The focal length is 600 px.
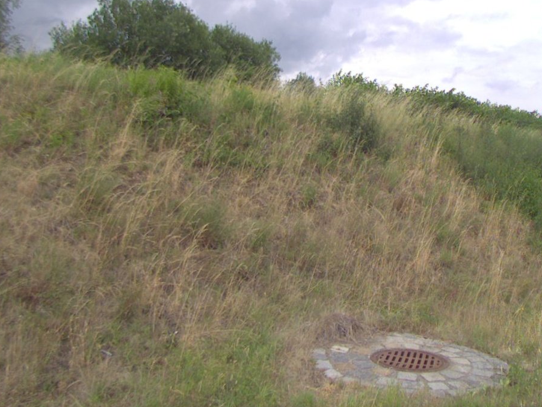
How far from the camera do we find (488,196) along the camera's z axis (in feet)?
42.0

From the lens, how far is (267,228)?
303 inches

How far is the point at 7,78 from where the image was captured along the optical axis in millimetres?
9186

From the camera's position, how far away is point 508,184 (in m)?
13.8

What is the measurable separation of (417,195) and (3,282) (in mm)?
7544

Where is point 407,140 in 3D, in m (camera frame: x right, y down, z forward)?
(3.18, -1.40, 13.61)

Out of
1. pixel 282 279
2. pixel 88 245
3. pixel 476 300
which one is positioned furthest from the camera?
pixel 476 300

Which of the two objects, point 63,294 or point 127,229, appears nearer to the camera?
point 63,294

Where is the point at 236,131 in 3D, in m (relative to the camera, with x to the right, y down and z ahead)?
(-0.58, -1.21, 10.57)

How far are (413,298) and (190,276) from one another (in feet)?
9.41

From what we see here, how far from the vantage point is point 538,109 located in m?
36.9

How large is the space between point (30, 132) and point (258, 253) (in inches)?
132

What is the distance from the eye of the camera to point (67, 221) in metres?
6.91

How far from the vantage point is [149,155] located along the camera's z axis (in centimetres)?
876

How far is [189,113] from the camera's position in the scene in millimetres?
10087

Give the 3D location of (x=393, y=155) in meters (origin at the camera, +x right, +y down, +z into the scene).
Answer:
(2.52, -0.94, 12.00)

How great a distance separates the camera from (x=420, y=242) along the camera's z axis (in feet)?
31.5

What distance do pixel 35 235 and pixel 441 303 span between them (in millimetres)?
4869

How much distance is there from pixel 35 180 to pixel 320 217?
4016 mm

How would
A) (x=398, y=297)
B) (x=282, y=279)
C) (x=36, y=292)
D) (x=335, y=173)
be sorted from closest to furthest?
(x=36, y=292)
(x=282, y=279)
(x=398, y=297)
(x=335, y=173)

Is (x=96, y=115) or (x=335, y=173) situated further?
(x=335, y=173)

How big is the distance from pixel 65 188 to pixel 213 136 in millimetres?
2869

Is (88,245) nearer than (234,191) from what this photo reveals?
Yes
